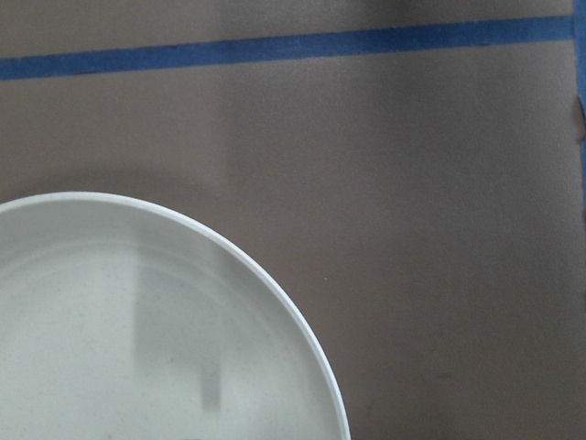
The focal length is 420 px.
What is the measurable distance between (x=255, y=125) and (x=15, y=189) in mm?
112

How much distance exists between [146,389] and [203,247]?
6.7 centimetres

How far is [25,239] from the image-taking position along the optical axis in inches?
6.73

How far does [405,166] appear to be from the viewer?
0.175 m

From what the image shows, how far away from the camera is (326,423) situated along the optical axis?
0.160m

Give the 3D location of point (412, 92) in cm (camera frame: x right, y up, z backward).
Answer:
(4.9, 5.2, -17.5)

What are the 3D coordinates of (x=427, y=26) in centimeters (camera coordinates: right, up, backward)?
(5.5, 8.0, -17.5)

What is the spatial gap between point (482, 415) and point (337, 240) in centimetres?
9.2

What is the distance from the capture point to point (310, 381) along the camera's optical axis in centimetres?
16.3

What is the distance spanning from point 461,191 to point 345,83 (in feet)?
0.215

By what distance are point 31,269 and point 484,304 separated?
0.620ft

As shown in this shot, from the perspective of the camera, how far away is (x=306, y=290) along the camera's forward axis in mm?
178

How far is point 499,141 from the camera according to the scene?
0.172 meters

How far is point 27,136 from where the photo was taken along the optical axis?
188 millimetres

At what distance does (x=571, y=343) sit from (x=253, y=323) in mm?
129

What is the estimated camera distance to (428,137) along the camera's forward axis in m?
0.175

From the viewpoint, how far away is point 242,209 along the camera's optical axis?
0.180m

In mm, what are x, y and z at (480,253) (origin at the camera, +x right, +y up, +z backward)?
(76, -14, -173)
